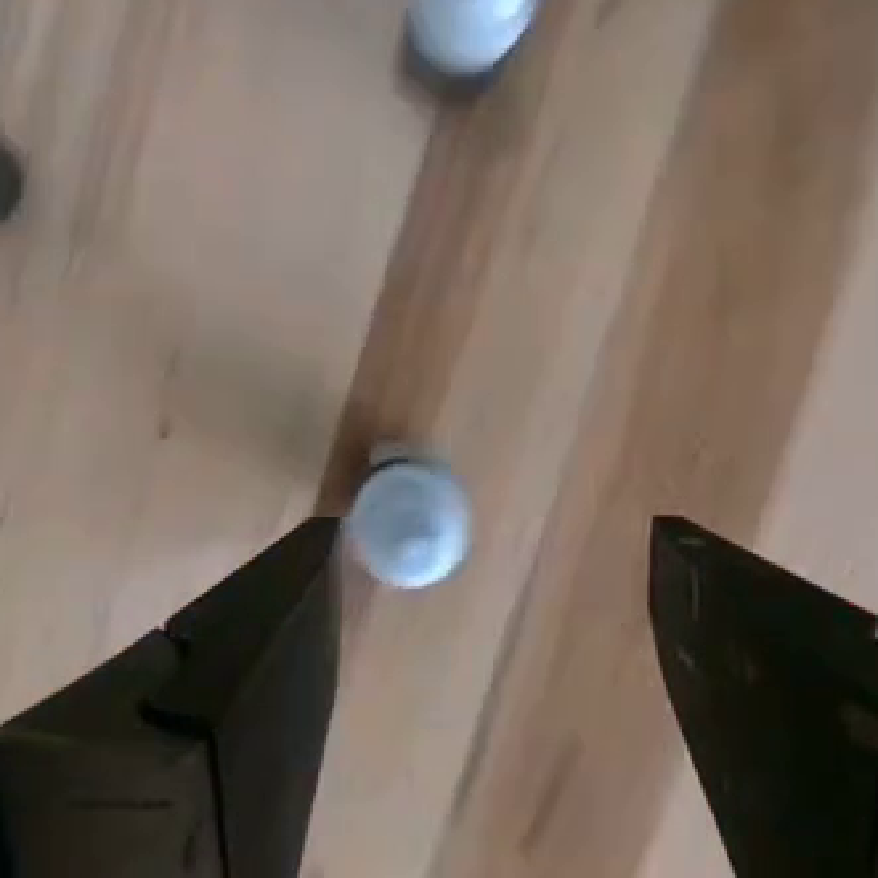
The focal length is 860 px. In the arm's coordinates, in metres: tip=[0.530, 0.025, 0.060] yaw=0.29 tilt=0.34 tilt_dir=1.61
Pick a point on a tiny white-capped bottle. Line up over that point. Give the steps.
Tiny white-capped bottle: at (409, 521)
Going straight down, the gripper lands at: (481, 521)
Error right in the picture ≈ -0.011 m
Error up in the picture ≈ 0.001 m
Picture right, in the arm's axes = (cos(yaw), sin(yaw)) = (cos(0.29), sin(0.29)) = (0.958, 0.286)
Picture up, in the arm's axes = (-sin(yaw), cos(yaw)) = (-0.286, 0.958)
Move = error right × picture right + error up × picture up = -0.011 × (0.958, 0.286) + 0.001 × (-0.286, 0.958) = (-0.011, -0.002) m
Goal = tip + move = (0.530, 0.025) + (-0.011, -0.002) = (0.519, 0.023) m
Length of the move = √((-0.011)² + (-0.002)²) = 0.011 m
Lined up to begin with (within 0.02 m)? 0.011 < 0.02, so yes
